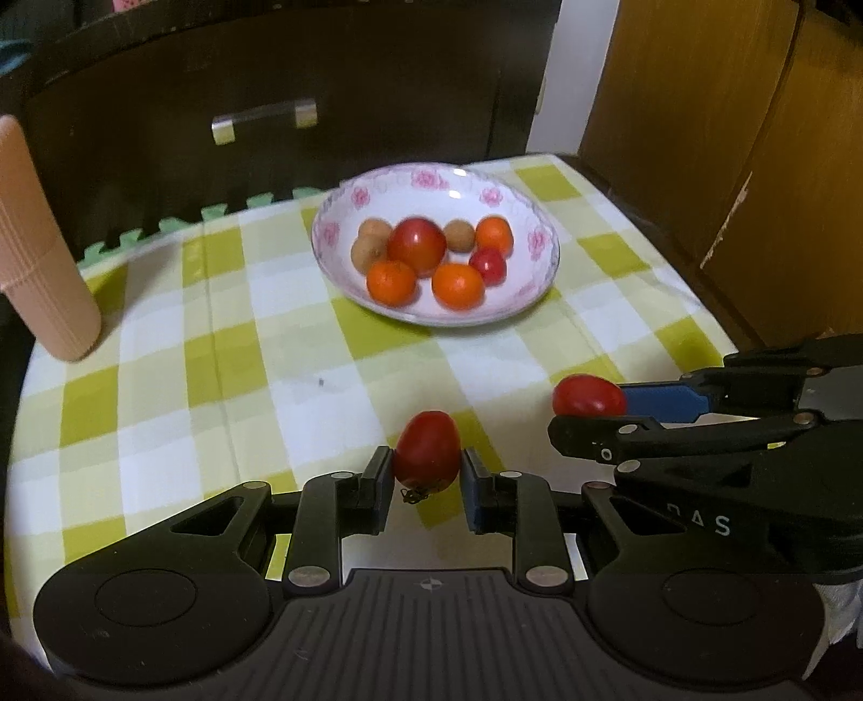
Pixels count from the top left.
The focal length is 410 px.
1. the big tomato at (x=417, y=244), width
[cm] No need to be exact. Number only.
4
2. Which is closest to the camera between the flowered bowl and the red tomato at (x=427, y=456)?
red tomato
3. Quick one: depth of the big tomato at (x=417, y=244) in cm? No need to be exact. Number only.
26
